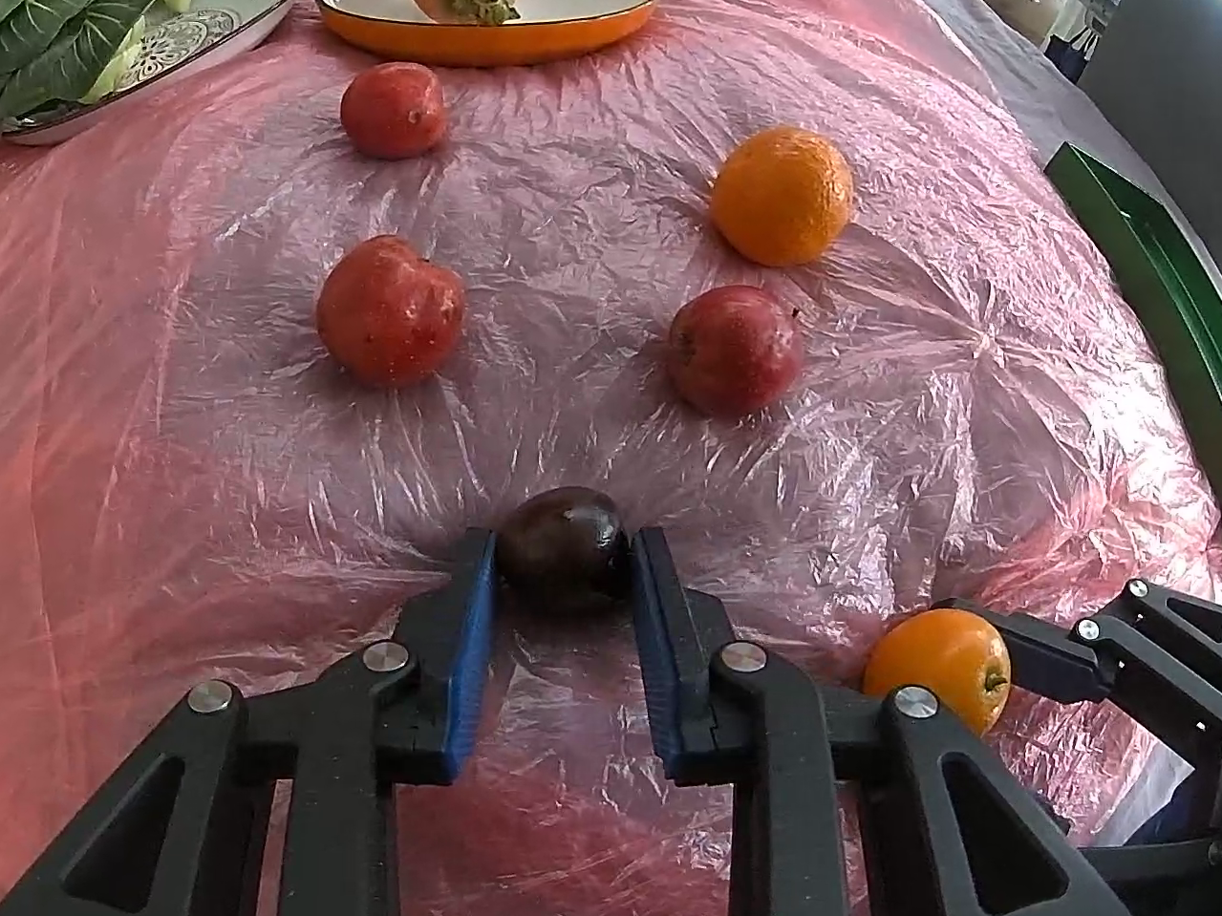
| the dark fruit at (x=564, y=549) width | 2.5 cm. |
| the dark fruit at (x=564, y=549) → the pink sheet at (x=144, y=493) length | 8.9 cm. |
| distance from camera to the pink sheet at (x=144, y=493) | 10.0 cm. |
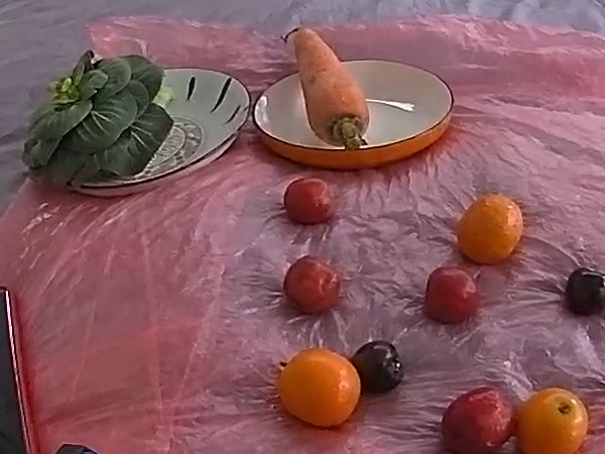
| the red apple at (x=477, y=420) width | 3.8 cm. |
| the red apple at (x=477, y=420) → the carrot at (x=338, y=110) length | 27.3 cm. |
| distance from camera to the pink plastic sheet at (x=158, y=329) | 33.9 cm. |
